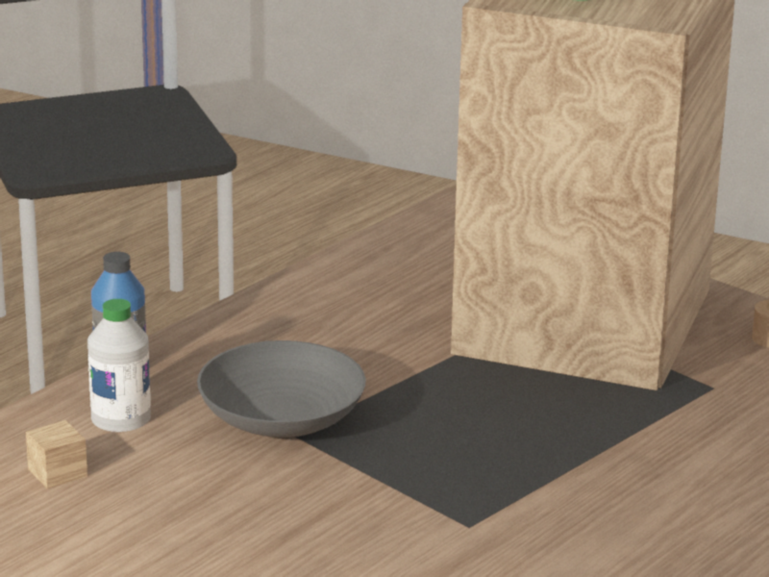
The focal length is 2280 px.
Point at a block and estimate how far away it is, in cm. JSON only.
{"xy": [57, 454], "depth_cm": 234.7}
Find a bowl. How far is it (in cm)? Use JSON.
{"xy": [281, 387], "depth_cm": 254.5}
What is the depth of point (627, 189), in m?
2.472
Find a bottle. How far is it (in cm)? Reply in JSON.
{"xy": [119, 370], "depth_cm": 243.1}
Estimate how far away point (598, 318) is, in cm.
255.1
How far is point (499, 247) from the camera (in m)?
2.554
